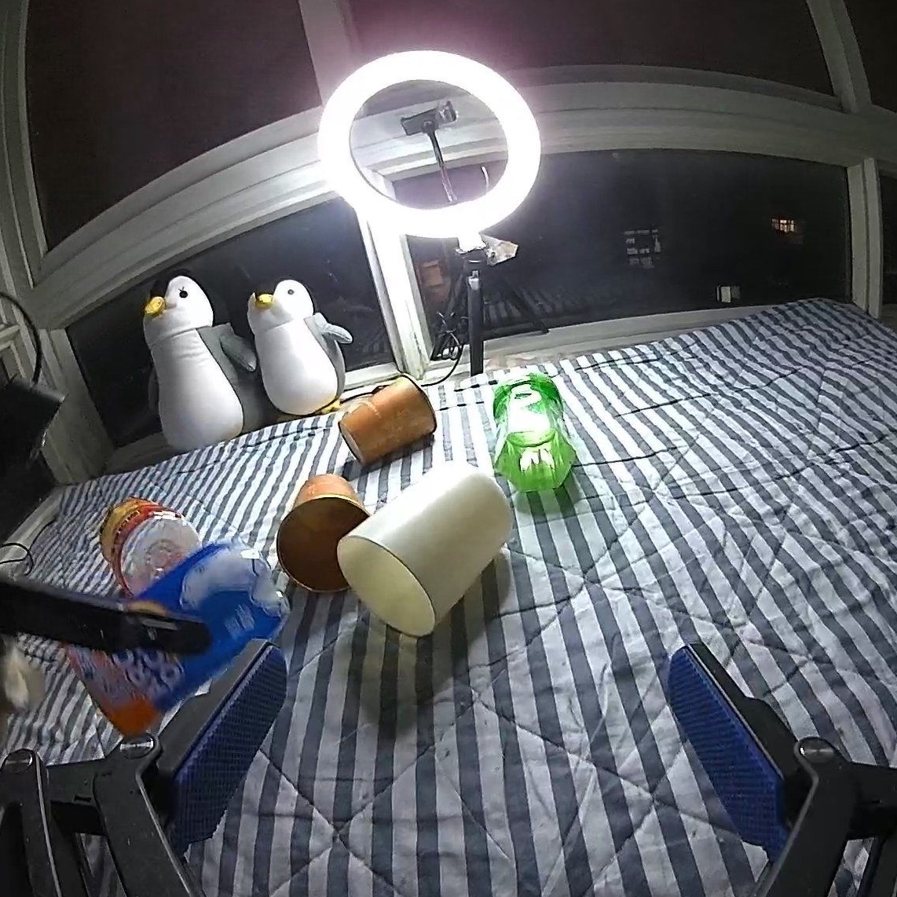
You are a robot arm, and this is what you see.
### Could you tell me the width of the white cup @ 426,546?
approximately 70 millimeters

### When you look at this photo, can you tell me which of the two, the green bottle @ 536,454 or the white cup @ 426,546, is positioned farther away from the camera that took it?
the green bottle

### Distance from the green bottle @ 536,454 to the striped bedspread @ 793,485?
approximately 214 millimeters

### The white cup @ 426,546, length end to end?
approximately 113 millimeters

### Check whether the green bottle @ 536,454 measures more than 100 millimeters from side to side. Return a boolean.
false

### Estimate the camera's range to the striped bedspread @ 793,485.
approximately 328 millimeters

